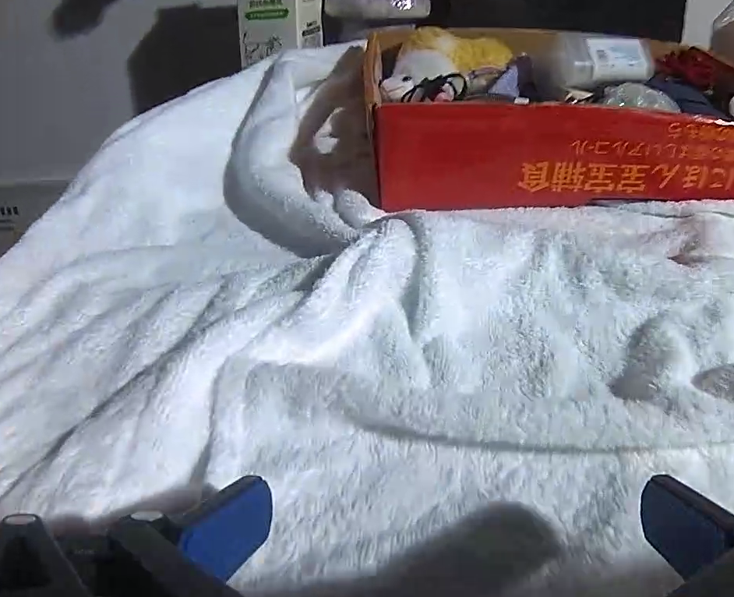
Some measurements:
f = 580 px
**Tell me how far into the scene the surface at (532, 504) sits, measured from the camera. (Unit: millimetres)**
165 millimetres.

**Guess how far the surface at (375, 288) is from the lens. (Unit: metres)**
0.240 metres.

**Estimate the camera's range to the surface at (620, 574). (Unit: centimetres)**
13.9 centimetres.

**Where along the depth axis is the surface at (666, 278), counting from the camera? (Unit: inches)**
9.4 inches.

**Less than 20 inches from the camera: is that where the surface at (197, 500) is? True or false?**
True.

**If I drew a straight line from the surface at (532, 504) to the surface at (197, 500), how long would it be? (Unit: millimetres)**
104 millimetres.

